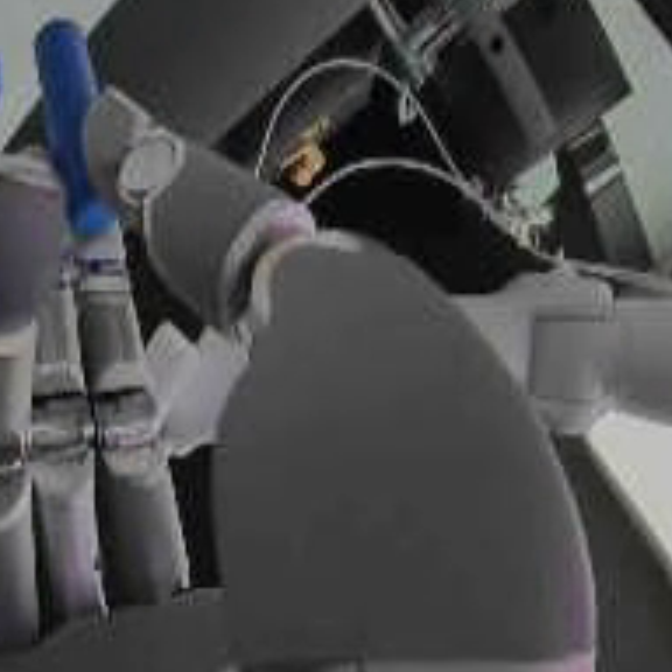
Tell me the distance between the camera and the spot at pixel <509, 89>. (in mm) Leave out the unit.
1078
Tell me the distance between the camera and the spot at pixel <526, 92>. (in mm) Leave out the unit.
1061
Tell me the distance between the camera and the spot at pixel <229, 85>. (in mm) Leave out the unit.
499
Tell me the distance between the camera and the spot at pixel <204, 26>. (in mm) Leave out the unit.
332
Tell me the distance between the camera and the spot at pixel <533, 145>. (in mm) Leave out the unit.
1125
Tell me the distance between the camera and the spot at pixel <1, 5>. (in mm) Leave out the unit.
146
How far back from the lens is the spot at pixel <106, 33> (mm)? Leave out the unit.
237
